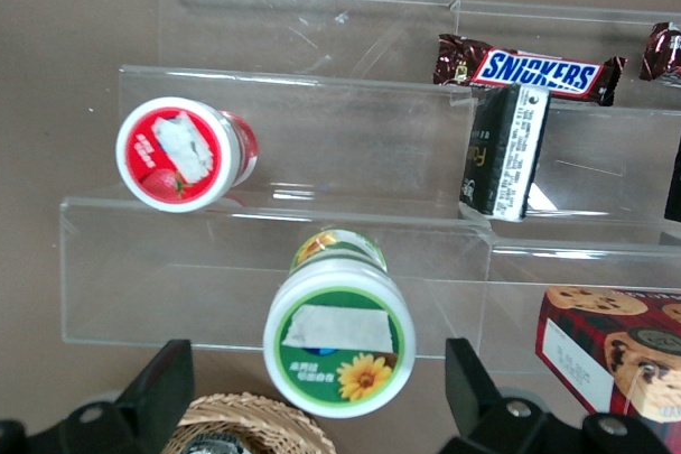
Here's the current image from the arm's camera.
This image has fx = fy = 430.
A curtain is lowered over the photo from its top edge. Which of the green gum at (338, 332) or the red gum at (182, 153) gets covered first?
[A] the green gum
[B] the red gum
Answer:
[B]
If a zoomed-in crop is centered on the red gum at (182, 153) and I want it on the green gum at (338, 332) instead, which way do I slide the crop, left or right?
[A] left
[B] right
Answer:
[B]
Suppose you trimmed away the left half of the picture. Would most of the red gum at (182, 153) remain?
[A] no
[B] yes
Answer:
[A]
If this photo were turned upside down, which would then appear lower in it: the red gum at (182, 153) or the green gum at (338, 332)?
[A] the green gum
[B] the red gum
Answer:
[B]
